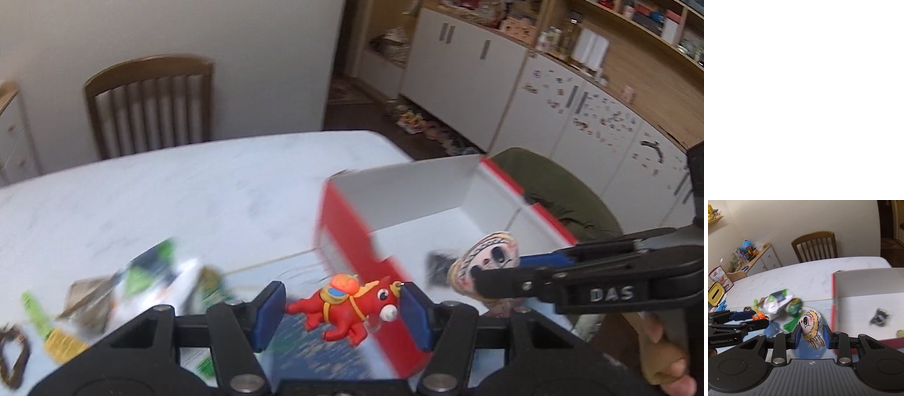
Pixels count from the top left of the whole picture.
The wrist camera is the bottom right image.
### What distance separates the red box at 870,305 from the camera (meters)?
approximately 0.326 meters

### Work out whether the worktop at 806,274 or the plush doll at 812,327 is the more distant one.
the worktop

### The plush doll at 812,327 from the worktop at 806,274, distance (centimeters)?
approximately 45.7 centimeters

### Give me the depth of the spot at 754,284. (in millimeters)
approximately 689 millimeters

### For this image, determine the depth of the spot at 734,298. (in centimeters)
approximately 67.0 centimeters

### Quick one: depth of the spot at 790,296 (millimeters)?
approximately 405 millimeters

